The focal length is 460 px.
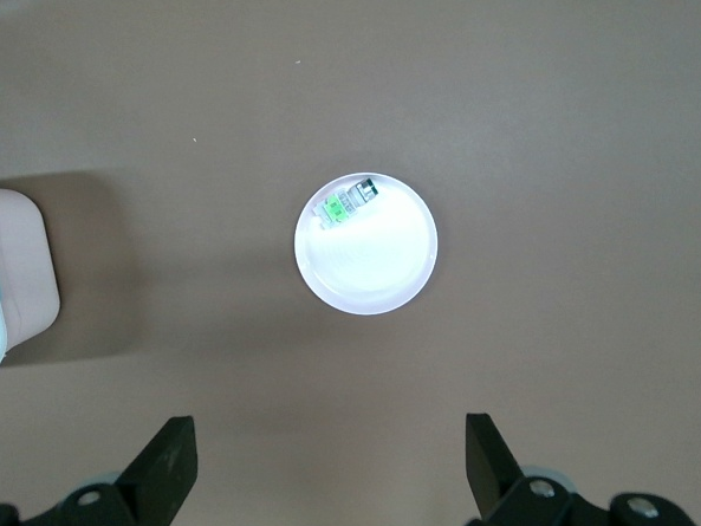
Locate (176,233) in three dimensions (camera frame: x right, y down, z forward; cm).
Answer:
(-23.4, -4.0, 61.9)

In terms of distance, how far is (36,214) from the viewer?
0.604 metres

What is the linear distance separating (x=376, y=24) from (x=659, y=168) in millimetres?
405

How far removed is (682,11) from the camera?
54.4 cm

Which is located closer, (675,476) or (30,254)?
(30,254)

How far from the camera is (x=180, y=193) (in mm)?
611

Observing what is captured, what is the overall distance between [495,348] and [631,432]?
23.0 cm

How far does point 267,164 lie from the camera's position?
1.965 ft

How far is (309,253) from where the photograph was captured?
608 millimetres

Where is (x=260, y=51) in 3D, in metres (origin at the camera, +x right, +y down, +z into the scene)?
(-0.114, -0.269, 0.577)

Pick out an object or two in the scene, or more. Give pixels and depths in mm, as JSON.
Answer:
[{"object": "pink plate", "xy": [376, 273], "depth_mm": 610}, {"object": "box", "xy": [10, 268], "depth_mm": 532}]

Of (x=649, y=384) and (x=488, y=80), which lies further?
(x=649, y=384)

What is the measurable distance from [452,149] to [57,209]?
1.755 ft

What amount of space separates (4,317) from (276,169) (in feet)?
1.150

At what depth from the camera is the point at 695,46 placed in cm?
54.9

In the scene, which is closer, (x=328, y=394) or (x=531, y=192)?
(x=531, y=192)

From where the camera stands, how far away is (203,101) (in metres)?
0.591

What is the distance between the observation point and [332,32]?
1.868 feet
